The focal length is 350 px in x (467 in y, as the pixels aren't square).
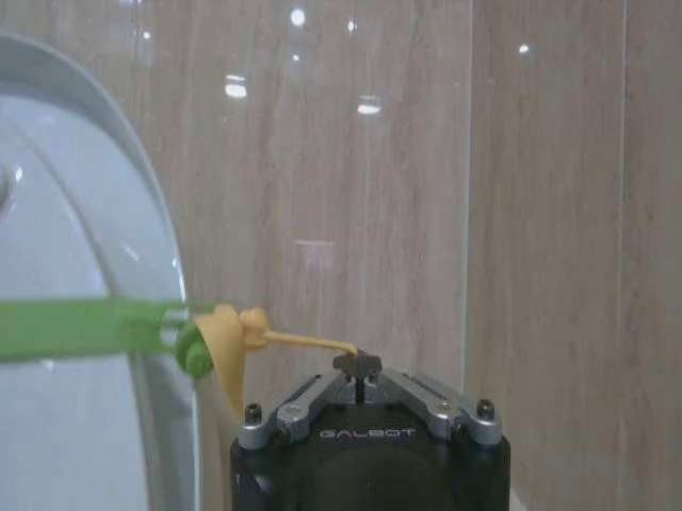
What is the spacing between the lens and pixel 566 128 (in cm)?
35.8

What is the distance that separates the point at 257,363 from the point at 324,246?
0.510 feet

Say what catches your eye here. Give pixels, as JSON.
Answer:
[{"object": "thin yellow cord", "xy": [309, 342]}]

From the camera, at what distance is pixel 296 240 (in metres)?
0.476

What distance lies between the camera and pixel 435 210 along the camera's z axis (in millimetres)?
505

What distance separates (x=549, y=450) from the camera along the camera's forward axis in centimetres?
36.2

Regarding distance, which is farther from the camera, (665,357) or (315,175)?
(315,175)

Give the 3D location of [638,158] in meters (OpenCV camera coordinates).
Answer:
(0.242, -0.064, 0.280)

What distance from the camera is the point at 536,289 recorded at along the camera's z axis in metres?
0.393

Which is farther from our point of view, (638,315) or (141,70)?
(141,70)

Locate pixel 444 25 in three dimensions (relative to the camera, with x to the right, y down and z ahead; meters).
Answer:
(0.156, -0.275, 0.529)

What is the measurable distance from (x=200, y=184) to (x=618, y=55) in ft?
1.544

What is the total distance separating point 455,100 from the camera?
52.3 cm

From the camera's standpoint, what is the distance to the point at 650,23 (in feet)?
0.902

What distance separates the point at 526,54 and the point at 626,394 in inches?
12.28

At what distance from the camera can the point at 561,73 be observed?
368 mm

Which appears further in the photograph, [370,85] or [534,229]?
[370,85]

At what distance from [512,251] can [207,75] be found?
44.8 cm
